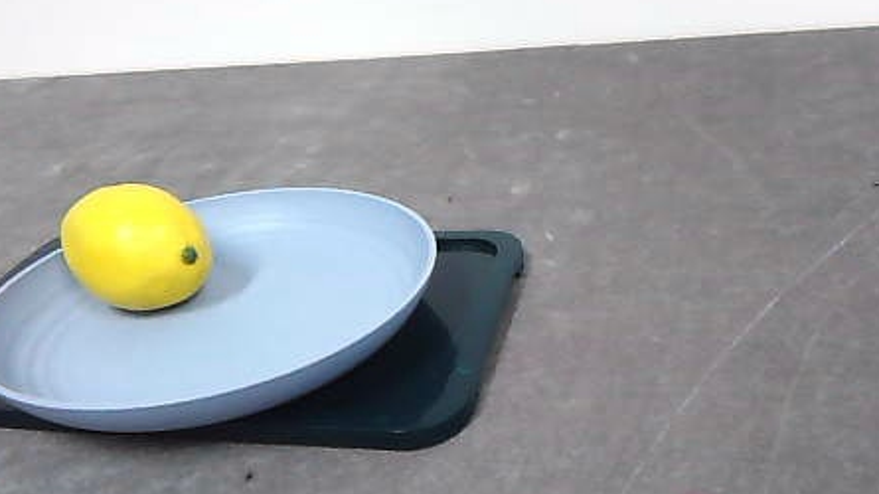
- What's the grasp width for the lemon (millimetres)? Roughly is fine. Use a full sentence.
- The lemon has a width of 64 mm.
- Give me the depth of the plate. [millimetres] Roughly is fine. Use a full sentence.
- The depth at the plate is 426 mm.
